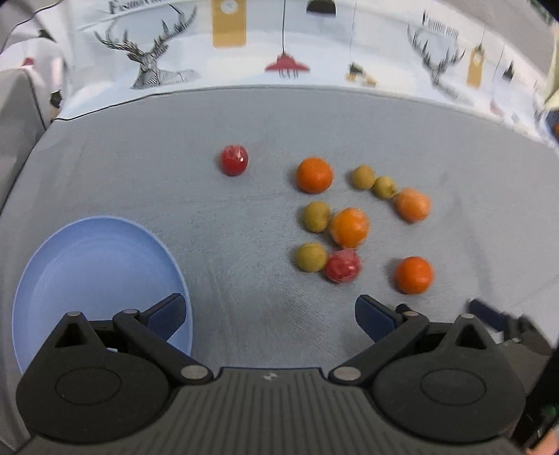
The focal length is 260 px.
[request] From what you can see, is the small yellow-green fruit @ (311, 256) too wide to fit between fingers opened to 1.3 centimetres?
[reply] Yes
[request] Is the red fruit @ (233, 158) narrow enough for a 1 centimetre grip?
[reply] No
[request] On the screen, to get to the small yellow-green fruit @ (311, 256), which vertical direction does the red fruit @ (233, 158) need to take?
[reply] Down
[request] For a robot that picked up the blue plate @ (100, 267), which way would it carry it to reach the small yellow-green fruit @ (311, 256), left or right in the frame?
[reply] Right
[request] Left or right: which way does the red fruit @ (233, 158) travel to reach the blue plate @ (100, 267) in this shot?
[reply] Left
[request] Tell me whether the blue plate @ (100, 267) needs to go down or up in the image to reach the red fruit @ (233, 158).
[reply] Up
